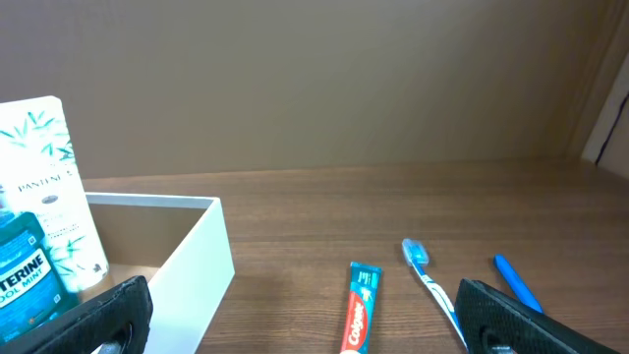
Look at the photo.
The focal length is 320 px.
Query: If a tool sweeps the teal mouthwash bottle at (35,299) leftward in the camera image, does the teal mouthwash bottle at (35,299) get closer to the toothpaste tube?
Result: no
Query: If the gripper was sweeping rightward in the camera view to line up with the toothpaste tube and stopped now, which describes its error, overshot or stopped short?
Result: stopped short
